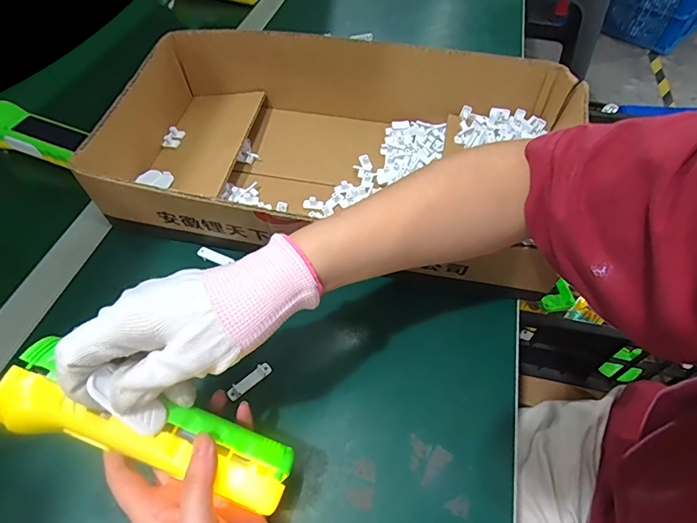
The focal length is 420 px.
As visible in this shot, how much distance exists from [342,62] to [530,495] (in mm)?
453

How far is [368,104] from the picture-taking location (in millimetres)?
475

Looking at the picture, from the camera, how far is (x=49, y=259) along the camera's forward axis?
0.405m

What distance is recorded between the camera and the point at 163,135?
0.471 meters

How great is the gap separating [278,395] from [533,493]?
0.804 ft

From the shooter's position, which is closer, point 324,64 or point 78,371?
point 78,371

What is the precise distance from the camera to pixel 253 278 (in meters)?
0.219

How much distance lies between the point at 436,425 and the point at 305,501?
0.351 feet

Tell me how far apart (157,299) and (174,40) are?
1.214 ft

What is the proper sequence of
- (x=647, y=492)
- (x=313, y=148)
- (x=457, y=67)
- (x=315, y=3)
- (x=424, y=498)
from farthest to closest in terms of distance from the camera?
(x=315, y=3)
(x=313, y=148)
(x=457, y=67)
(x=424, y=498)
(x=647, y=492)

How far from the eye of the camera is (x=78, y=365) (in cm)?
20.6

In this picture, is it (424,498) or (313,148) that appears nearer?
(424,498)

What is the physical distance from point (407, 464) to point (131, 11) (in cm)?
94.2

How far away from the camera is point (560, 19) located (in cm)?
225.3

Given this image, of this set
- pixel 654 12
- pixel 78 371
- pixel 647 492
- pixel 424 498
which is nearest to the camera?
pixel 78 371

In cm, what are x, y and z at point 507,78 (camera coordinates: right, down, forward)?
(16.1, -18.5, 42.9)

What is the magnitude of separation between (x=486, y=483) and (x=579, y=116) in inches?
12.48

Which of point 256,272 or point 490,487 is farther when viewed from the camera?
point 490,487

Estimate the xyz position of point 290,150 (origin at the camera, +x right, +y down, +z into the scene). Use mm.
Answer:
(-65, -125, 477)

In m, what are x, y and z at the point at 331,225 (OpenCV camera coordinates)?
(-0.009, -0.020, 0.238)

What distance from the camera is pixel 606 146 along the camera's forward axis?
22.6cm

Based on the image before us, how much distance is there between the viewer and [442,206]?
0.250m

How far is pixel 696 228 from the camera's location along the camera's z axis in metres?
0.185
